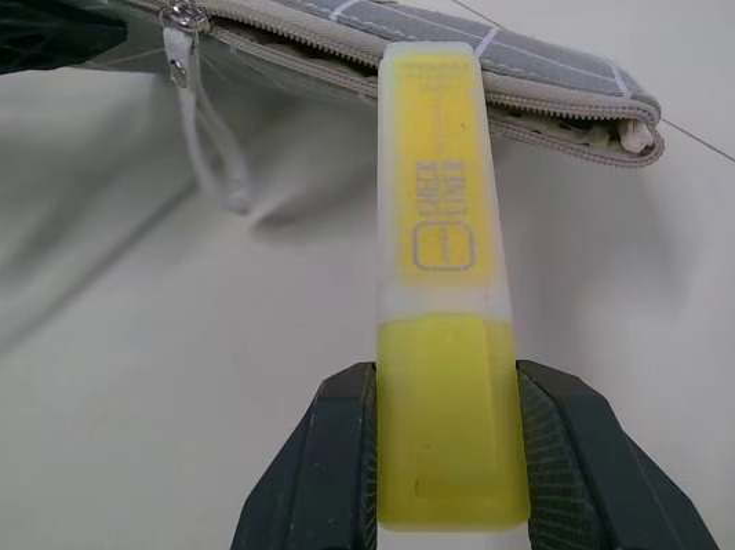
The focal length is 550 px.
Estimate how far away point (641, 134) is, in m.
0.157
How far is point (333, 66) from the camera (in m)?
0.159
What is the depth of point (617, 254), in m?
0.200
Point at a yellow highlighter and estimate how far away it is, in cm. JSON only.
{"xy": [447, 407], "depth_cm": 9.0}
